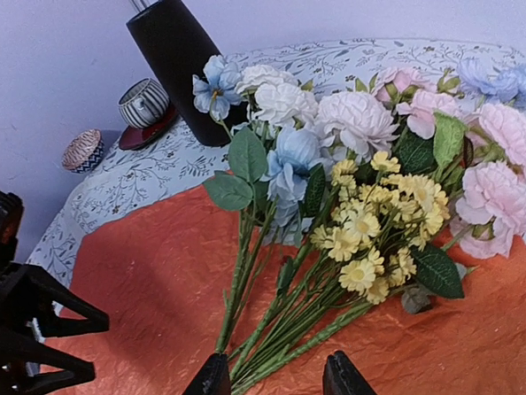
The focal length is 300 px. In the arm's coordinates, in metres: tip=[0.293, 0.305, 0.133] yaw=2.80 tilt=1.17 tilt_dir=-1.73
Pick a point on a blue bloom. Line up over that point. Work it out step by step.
Blue bloom: at (214, 95)
Where the gripper would land: (344, 389)
Error right in the picture: about -0.087 m
Error up in the picture: about 0.300 m
Picture right, in the arm's axes = (cos(yaw), sin(yaw)) = (cos(2.80), sin(2.80)) = (-0.942, 0.335)
Picture up, in the arm's axes = (-sin(yaw), cos(yaw)) = (-0.335, -0.942)
Move = error right * picture right + error up * picture up = -0.087 * (-0.942, 0.335) + 0.300 * (-0.335, -0.942) = (-0.019, -0.312) m
New position = tip + move = (0.293, 0.305) + (-0.019, -0.312) = (0.274, -0.007) m
Length of the move = sqrt((-0.019)^2 + (-0.312)^2) = 0.313 m
Lined up already (within 0.02 m)? 0.313 >= 0.02, so no
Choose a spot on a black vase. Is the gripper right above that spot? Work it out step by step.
Black vase: at (177, 48)
Where the gripper would land: (344, 389)
Error right in the picture: about -0.103 m
Error up in the picture: about 0.324 m
Picture right, in the arm's axes = (cos(yaw), sin(yaw)) = (cos(2.80), sin(2.80)) = (-0.942, 0.335)
Picture up, in the arm's axes = (-sin(yaw), cos(yaw)) = (-0.335, -0.942)
Move = error right * picture right + error up * picture up = -0.103 * (-0.942, 0.335) + 0.324 * (-0.335, -0.942) = (-0.012, -0.340) m
New position = tip + move = (0.293, 0.305) + (-0.012, -0.340) = (0.281, -0.035) m
Length of the move = sqrt((-0.012)^2 + (-0.340)^2) = 0.340 m
Lined up (within 0.02 m)? 0.340 >= 0.02, so no
